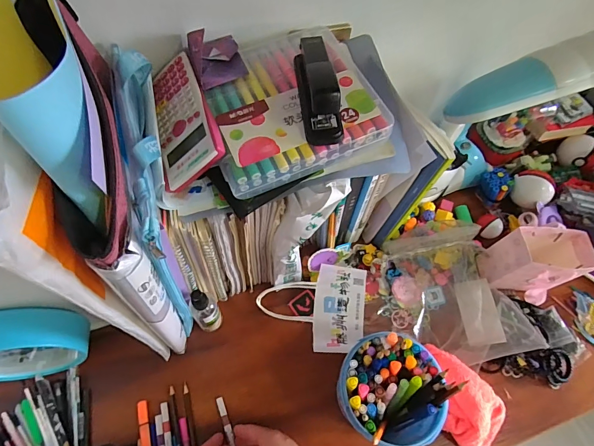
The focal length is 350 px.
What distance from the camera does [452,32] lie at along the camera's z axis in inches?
23.16

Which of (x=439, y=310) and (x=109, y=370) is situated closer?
(x=109, y=370)

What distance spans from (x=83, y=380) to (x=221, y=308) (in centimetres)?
22.4

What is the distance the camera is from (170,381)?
53.9cm

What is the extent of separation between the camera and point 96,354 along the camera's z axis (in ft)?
1.79

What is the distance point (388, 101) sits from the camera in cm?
44.6

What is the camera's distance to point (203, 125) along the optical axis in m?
0.36

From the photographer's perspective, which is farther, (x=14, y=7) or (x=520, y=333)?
(x=520, y=333)

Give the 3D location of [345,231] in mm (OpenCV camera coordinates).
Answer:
(86, 16, 628)

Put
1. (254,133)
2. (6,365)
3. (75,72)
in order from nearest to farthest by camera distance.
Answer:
(75,72) → (254,133) → (6,365)

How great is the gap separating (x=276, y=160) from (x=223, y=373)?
36.7 centimetres

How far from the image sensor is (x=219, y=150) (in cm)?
35.0

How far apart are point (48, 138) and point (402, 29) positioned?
0.58 metres

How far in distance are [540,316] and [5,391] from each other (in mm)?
848

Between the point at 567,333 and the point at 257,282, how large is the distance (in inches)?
20.42

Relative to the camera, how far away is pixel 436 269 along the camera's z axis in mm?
642

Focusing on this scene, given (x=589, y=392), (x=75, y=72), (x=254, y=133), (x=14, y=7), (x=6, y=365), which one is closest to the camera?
(x=75, y=72)

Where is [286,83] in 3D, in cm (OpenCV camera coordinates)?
(-1.2, -15.9, 40.3)

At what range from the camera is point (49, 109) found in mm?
214

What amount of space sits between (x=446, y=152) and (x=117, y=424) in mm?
593

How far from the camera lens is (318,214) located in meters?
0.42

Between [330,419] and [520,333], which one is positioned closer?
[330,419]

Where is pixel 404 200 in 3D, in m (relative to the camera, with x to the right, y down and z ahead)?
(0.166, -0.035, 0.549)
